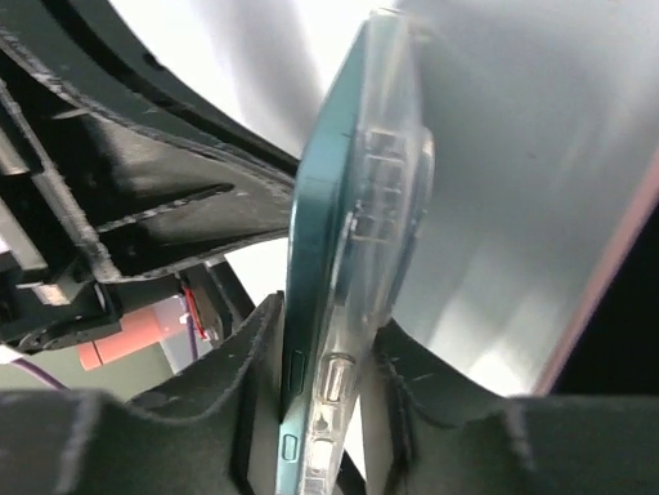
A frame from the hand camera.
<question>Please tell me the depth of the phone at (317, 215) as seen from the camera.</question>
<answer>about 9.5 cm</answer>
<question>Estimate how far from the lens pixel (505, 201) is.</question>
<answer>about 11.7 cm</answer>
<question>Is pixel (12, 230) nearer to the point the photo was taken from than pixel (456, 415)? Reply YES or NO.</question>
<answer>NO</answer>
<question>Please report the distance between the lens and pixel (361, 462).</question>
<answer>about 26.3 cm</answer>
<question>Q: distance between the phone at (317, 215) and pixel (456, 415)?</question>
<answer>about 5.9 cm</answer>
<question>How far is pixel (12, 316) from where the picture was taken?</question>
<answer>about 36.1 cm</answer>
